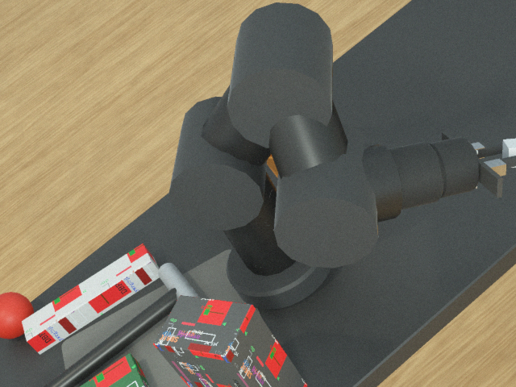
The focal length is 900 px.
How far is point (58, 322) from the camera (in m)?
1.244
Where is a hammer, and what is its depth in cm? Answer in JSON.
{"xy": [128, 329], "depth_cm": 118.8}
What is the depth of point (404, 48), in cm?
140.4
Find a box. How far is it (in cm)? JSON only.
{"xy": [90, 299], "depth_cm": 124.5}
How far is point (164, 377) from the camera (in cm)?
113.6
